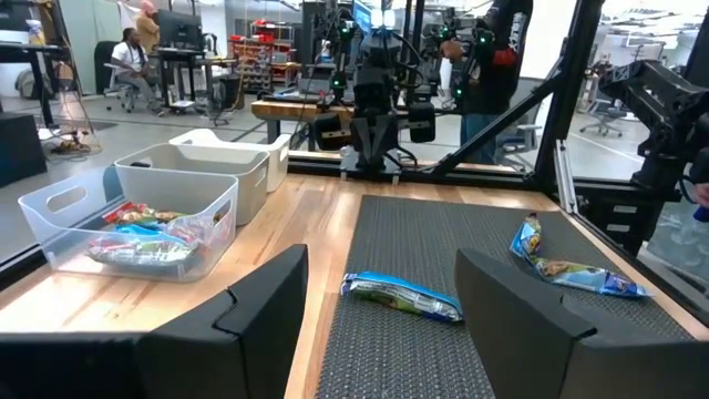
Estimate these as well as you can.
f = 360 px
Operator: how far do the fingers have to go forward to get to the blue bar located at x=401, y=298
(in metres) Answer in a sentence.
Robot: The approach-axis offset between the TCP and the blue bar located at x=401, y=298 is 0.213 metres.
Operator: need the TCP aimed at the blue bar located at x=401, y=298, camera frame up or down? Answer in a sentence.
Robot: Going by the hand-eye camera, the hand must shift toward the blue bar located at x=401, y=298 down.
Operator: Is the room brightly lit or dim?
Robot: Brightly lit
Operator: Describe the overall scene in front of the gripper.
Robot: A wooden table holds a dark textured mat with colourful snack packets on it, next to a clear plastic bin with more packets inside and white bins behind it. Black robotic arms and a dark frame stand around the table. In the background is a bright workshop or lab with people, desks and shelving.
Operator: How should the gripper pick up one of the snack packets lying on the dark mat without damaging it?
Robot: Grip it gently across its narrow width
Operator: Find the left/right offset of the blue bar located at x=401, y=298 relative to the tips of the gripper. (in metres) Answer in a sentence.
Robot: The off-center distance of the blue bar located at x=401, y=298 from the gripper centerline is 0.034 metres to the right.
